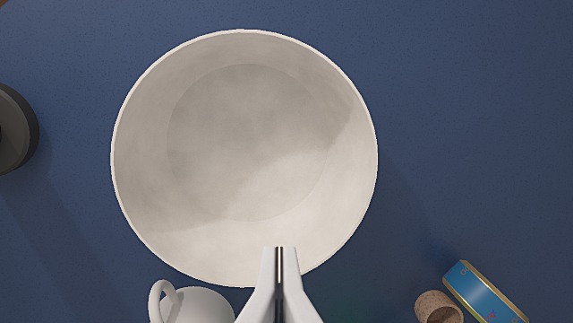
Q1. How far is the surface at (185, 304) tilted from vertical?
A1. 0 deg.

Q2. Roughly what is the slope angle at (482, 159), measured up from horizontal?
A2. 0 deg.

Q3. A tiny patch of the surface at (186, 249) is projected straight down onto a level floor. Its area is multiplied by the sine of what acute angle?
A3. 7 deg.

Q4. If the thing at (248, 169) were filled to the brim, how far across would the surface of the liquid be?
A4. 20.5 centimeters.

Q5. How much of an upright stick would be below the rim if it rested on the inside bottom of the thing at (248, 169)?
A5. 8.6 centimeters.

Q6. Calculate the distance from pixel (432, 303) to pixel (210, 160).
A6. 29.1 centimeters.

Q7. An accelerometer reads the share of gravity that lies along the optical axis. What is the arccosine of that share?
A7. 15 deg.

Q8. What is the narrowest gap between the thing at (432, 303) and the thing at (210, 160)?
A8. 16.6 centimeters.

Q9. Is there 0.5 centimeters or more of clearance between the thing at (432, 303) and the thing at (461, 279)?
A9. Yes.

